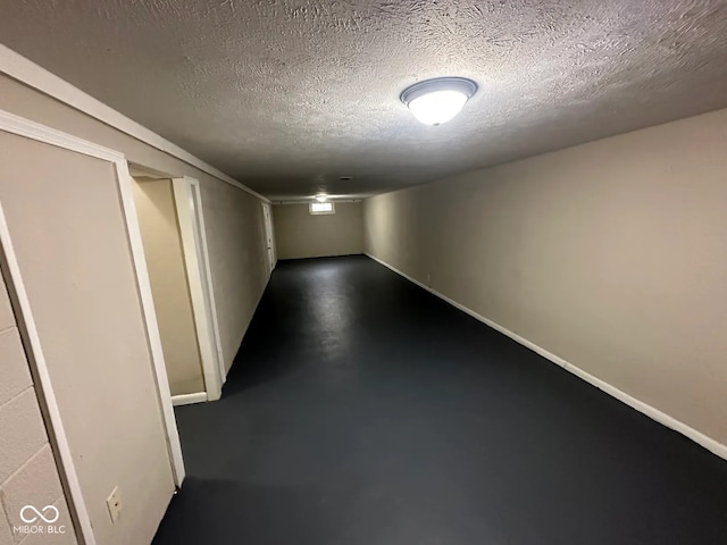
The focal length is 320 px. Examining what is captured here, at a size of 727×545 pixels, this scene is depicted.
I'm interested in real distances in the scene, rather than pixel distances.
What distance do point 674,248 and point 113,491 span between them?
3.30 meters

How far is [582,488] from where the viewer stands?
1.71 metres

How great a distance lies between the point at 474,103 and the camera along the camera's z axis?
4.99 feet

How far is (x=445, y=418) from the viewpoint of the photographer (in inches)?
93.4

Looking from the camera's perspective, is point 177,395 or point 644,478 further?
point 177,395

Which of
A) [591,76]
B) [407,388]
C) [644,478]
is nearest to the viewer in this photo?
[591,76]

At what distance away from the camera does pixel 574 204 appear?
279 centimetres

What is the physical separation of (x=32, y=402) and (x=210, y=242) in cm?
211

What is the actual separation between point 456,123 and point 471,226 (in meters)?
2.75

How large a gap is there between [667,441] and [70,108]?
3.56m

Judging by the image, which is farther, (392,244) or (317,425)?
(392,244)

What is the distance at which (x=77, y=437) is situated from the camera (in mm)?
1104

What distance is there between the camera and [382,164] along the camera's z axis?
331 cm

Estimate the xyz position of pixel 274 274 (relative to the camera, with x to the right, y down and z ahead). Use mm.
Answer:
(-2325, 44, 8328)

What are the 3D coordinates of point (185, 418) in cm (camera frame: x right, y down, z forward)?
(-139, 114, 250)

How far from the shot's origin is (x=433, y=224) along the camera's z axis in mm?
5672

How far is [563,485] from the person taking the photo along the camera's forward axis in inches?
68.6

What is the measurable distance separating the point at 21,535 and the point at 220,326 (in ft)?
7.22

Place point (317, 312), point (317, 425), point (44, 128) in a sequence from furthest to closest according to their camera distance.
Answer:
point (317, 312) → point (317, 425) → point (44, 128)

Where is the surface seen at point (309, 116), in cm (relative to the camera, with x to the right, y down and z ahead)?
(-27, -79, 161)

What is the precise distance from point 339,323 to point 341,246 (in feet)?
22.4

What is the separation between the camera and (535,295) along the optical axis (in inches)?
131
